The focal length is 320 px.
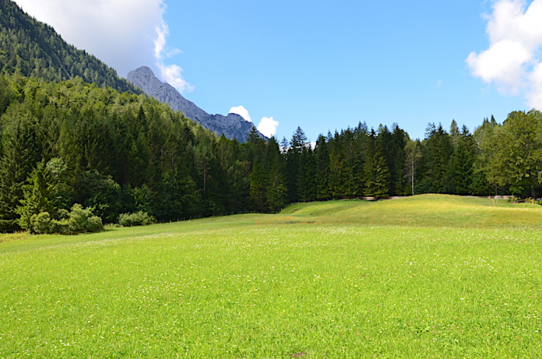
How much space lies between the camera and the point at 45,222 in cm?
5194

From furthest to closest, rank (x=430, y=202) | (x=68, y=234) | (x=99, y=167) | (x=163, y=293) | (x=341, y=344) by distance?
(x=99, y=167)
(x=430, y=202)
(x=68, y=234)
(x=163, y=293)
(x=341, y=344)

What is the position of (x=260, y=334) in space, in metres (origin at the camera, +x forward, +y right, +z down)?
(9.95, -0.31, 4.82)

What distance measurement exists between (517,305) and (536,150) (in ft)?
270

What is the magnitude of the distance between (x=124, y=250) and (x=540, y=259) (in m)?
28.1

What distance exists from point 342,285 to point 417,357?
225 inches

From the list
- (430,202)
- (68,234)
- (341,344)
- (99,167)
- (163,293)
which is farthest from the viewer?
(99,167)

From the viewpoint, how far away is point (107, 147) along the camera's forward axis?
79902 millimetres

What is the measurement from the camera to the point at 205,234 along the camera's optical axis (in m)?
35.0

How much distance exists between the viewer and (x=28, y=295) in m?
15.0

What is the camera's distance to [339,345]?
9.10 meters

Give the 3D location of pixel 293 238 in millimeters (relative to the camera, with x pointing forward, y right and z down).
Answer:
(27980, 2052, 5222)

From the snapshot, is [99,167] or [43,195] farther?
[99,167]

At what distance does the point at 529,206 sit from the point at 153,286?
70519 mm

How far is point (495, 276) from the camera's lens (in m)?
13.9

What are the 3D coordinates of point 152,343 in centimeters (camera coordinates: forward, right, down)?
(990, -361, 501)

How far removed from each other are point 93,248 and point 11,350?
20271 millimetres

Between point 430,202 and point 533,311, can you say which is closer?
point 533,311

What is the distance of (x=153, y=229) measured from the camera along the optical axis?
51.5 meters

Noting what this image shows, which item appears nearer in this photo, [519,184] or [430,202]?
[430,202]

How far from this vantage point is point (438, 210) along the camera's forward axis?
161 ft

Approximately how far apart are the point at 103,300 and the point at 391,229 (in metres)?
27.3

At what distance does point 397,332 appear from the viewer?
959 centimetres
